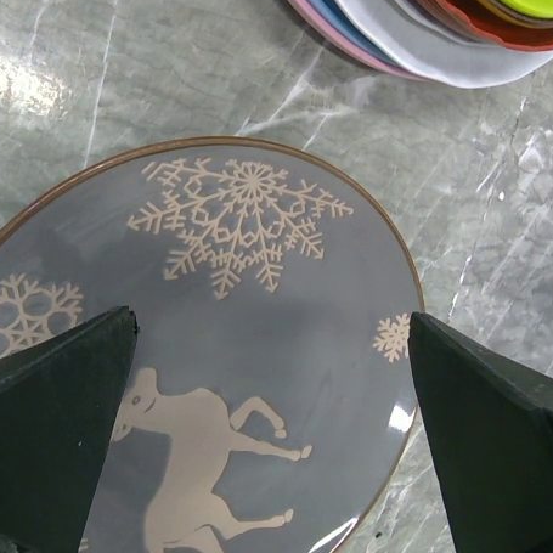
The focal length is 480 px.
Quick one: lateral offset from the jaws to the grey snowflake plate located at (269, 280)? Close to 4 mm left.
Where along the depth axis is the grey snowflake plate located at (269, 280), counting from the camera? About 208 mm.
